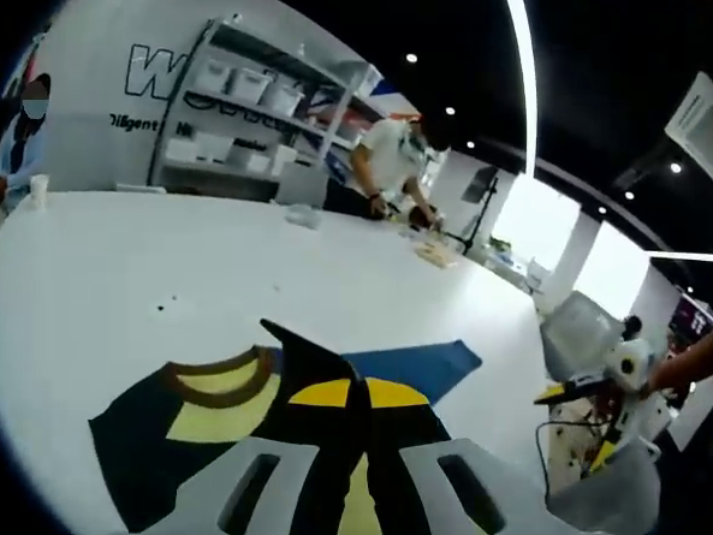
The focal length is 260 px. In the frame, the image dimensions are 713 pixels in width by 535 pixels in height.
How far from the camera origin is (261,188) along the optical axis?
102.01 inches

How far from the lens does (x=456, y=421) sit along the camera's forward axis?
0.306 meters

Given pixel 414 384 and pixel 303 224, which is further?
pixel 303 224

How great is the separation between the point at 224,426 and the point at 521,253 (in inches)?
228.27

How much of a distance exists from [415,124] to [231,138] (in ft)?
5.110

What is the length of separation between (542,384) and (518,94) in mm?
3710

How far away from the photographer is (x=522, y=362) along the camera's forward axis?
554mm

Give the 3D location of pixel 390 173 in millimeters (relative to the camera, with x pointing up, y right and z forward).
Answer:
(586, 208, 1514)

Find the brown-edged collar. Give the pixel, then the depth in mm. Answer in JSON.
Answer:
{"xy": [215, 373], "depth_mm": 241}

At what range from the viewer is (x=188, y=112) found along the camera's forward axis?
5.294ft

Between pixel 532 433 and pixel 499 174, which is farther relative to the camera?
pixel 499 174

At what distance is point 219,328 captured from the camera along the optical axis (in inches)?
12.20

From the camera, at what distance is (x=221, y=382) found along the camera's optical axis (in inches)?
9.19

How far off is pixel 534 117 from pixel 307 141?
9.142ft

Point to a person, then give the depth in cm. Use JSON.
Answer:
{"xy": [390, 174], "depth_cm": 151.7}

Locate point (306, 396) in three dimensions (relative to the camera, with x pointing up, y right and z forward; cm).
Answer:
(-4.8, -1.9, 8.5)

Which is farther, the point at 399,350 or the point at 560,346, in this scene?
the point at 560,346

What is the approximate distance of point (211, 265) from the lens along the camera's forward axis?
1.438ft

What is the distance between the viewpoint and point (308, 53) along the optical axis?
82.32 inches
